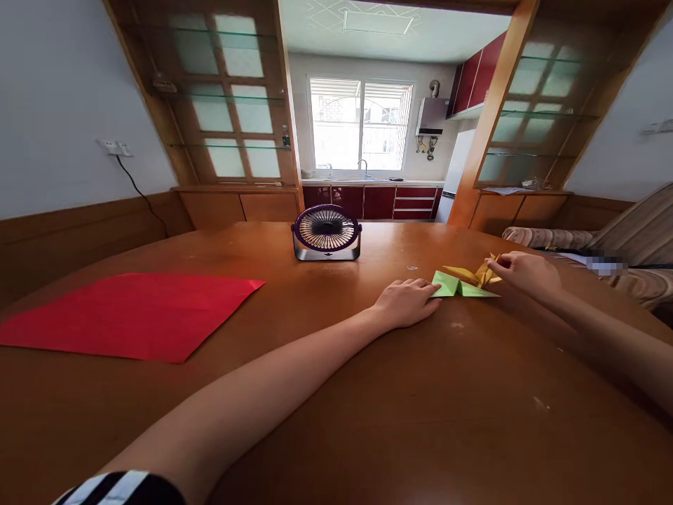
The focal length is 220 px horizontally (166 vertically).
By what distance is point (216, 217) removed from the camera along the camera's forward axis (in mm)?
1805

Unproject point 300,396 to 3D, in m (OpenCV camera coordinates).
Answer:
(-0.033, 0.181, 0.214)

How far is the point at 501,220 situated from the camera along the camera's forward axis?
1.810 metres

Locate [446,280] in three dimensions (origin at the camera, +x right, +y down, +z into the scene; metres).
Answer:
(0.224, 0.076, 0.431)

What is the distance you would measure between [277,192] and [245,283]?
159.0 cm

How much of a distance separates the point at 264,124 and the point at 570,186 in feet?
8.686

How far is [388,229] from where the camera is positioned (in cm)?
385.7

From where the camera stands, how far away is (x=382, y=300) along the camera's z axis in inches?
13.50

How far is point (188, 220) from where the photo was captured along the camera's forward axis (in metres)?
1.922

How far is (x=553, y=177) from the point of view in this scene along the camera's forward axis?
1884 mm

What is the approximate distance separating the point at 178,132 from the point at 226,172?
0.406 metres

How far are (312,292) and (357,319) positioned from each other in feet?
0.498

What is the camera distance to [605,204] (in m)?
1.377

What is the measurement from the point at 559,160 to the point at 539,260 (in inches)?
97.47

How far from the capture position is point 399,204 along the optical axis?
11.103ft

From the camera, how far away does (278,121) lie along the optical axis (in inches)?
66.22

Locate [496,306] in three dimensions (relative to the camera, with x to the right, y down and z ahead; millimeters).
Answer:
(274, 123, 356)
